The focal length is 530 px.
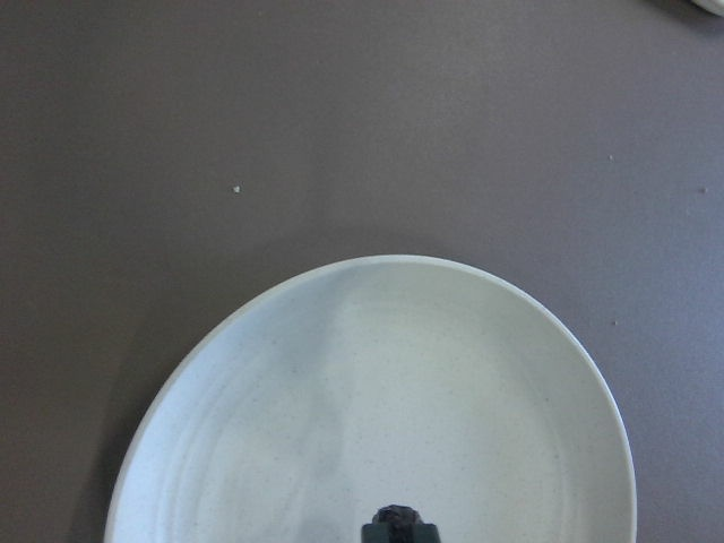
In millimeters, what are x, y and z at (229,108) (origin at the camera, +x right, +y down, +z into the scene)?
(-53, -66, 209)

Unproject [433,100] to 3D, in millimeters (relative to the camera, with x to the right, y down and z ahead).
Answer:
(32, -78, 235)

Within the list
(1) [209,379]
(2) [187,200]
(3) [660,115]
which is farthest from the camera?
(3) [660,115]

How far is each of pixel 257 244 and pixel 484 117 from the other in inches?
4.73

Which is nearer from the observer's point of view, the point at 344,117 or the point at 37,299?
the point at 37,299

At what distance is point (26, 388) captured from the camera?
0.585 ft

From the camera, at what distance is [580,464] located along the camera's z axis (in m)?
0.227

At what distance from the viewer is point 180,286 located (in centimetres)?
19.6

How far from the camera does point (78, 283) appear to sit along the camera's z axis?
187mm

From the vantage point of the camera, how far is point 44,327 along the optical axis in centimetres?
18.2

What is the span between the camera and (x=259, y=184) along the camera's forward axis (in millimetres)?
209

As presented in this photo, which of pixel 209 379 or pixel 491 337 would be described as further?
pixel 491 337

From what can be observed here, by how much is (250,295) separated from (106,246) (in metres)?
0.054

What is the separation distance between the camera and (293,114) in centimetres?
21.6

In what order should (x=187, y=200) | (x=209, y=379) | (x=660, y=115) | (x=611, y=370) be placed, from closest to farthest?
(x=209, y=379)
(x=187, y=200)
(x=611, y=370)
(x=660, y=115)

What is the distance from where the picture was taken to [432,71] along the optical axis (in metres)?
0.236

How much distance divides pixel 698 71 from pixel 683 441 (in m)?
0.195

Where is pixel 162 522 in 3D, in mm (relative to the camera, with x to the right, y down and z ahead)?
(-68, 84, 179)

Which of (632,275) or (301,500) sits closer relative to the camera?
(301,500)

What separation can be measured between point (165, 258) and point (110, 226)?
0.022 m

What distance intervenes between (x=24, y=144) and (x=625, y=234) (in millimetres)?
261

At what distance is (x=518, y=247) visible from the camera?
24.1 cm

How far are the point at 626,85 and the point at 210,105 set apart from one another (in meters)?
0.205
